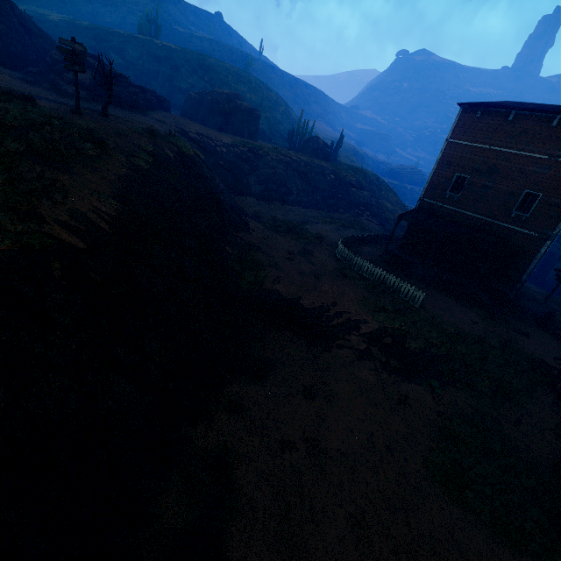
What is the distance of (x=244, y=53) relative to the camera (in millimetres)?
74188

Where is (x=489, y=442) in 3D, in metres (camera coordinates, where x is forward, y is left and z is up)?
(11.14, -8.30, -6.42)

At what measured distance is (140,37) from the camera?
54.3 m

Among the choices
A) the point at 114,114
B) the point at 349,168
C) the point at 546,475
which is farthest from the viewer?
the point at 349,168

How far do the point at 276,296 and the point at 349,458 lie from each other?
802 cm

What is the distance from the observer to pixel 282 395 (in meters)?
10.8

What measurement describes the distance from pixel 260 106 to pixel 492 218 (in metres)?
55.6

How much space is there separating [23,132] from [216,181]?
11.2m

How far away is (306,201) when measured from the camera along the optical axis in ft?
113

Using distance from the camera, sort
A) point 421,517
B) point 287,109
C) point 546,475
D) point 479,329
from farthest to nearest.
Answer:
point 287,109 → point 479,329 → point 546,475 → point 421,517

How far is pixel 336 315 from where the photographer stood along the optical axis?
14523 mm

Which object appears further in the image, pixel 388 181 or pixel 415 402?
pixel 388 181

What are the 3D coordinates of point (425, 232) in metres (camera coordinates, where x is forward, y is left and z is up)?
(20.98, -10.85, 3.57)

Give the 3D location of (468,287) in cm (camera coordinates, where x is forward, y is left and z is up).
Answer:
(1791, -1200, -42)

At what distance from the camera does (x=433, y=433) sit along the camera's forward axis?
11.0m

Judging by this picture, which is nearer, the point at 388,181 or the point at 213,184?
the point at 213,184

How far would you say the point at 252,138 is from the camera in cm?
4156

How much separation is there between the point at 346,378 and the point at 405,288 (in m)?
9.12

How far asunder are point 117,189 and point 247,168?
76.8ft

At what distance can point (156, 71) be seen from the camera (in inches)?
2058

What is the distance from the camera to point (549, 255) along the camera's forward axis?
125ft

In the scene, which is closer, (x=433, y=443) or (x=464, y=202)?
(x=433, y=443)

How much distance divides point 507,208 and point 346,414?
16431 millimetres
